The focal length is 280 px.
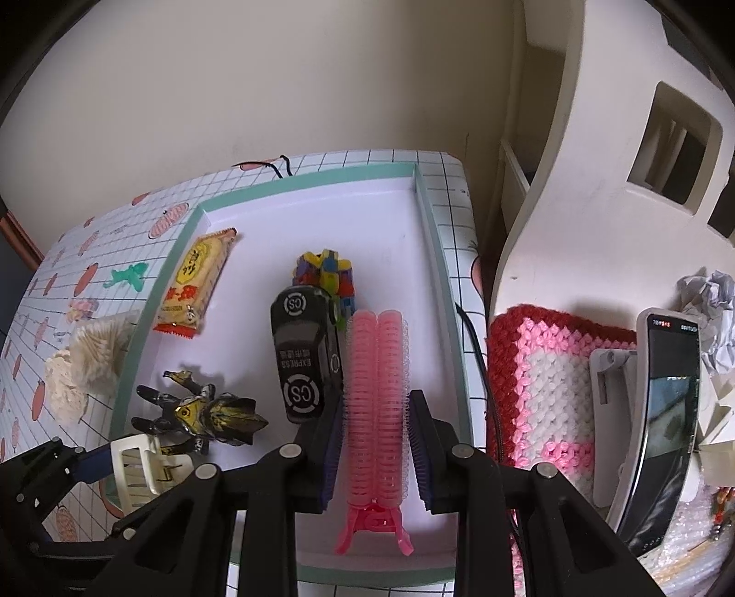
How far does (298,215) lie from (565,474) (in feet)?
0.971

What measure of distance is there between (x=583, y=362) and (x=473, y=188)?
0.350 metres

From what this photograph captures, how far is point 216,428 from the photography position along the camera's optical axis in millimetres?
119

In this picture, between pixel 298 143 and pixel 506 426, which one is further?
pixel 298 143

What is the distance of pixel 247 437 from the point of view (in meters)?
0.125

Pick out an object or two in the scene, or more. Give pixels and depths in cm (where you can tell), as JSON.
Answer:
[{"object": "pink hair-roller clip", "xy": [375, 349], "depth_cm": 11.5}, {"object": "black toy car", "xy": [303, 353], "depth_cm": 12.6}, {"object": "stand", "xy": [610, 436]}, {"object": "white plastic shelf", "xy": [596, 160]}, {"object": "red-pink crocheted mat", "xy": [551, 367], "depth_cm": 16.3}]

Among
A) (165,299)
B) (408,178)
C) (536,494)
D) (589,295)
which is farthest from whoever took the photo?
(408,178)

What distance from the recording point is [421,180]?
0.213 metres

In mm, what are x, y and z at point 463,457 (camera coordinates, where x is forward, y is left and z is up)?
(75, -27, -39)

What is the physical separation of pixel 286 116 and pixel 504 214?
0.364 metres

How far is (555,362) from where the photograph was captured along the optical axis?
6.43 inches

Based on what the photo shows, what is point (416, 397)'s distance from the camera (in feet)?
0.357

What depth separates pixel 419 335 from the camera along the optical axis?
17.2cm

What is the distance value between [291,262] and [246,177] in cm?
20.8

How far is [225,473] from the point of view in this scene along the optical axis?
0.069 meters

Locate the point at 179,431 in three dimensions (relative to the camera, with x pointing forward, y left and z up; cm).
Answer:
(12.7, 11.2, -6.2)

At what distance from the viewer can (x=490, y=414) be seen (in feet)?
0.494

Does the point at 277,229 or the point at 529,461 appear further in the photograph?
the point at 277,229
